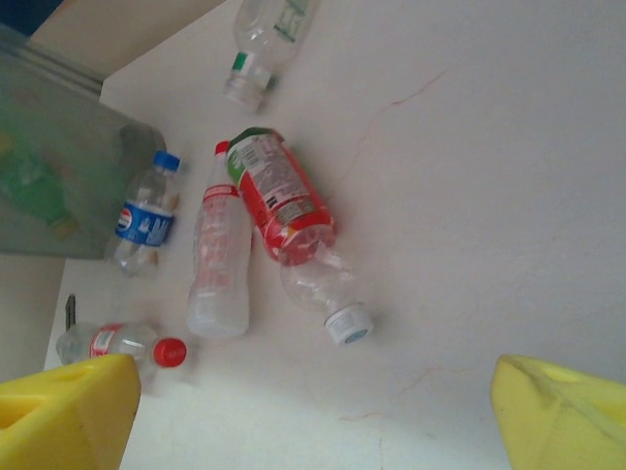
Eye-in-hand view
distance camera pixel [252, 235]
415 millimeters.
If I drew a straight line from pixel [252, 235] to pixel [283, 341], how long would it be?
114 millimeters.
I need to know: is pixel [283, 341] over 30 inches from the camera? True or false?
False.
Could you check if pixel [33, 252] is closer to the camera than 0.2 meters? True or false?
False.
